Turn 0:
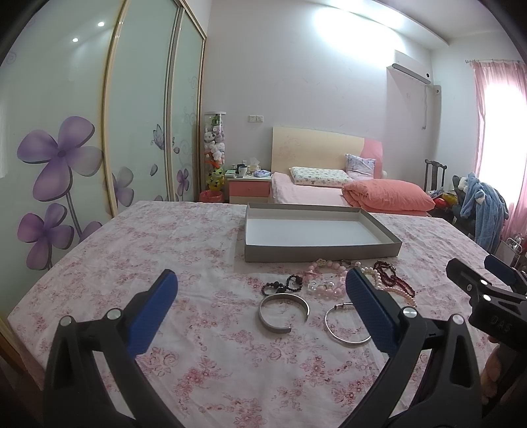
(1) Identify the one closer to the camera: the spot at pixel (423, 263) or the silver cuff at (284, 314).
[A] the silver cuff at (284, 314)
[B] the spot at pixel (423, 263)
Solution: A
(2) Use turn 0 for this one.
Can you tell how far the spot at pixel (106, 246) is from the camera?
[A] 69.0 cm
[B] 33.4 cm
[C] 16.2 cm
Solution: B
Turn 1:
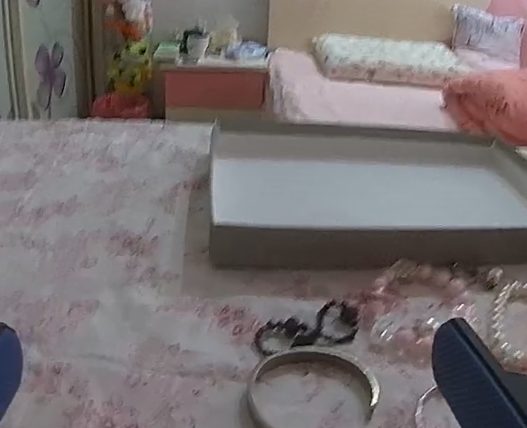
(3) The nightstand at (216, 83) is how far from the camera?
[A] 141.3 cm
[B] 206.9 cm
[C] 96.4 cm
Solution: B
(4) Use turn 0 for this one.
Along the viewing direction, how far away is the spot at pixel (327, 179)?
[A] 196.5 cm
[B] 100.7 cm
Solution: A
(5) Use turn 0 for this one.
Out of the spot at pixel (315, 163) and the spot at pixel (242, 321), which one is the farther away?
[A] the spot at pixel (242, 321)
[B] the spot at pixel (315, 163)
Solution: B
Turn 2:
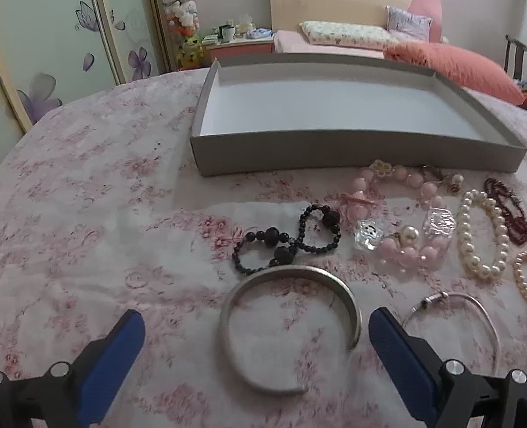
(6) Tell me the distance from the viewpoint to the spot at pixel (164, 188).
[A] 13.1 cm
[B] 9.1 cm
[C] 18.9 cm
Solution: C
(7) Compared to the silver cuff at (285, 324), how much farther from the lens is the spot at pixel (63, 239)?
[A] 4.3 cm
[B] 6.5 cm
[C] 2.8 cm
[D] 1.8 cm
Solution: A
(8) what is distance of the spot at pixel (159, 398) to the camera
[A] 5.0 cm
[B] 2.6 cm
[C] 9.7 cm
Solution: C
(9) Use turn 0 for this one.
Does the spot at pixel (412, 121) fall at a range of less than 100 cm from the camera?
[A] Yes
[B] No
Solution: B
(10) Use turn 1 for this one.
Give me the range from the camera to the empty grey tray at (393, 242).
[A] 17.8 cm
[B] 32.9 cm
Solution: B
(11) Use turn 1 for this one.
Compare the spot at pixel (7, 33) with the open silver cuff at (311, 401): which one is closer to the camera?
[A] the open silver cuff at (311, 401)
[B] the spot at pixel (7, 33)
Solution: A
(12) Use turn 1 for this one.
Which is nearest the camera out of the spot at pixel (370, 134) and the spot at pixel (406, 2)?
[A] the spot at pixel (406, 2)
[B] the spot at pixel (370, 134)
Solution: B
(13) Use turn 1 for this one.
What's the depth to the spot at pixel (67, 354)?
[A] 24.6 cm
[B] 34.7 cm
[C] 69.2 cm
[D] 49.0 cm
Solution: A
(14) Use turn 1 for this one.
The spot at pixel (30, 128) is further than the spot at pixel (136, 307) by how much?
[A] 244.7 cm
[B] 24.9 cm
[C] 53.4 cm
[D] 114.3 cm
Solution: B
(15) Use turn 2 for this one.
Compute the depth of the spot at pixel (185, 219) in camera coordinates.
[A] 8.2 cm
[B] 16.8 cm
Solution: B
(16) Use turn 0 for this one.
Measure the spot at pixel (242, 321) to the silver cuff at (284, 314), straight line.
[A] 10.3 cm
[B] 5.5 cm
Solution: B
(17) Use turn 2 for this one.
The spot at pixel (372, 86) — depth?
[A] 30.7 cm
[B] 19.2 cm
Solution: A
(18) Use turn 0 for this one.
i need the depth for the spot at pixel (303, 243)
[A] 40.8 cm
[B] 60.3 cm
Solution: A
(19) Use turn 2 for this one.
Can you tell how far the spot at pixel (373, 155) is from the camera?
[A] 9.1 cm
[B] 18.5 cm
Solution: B
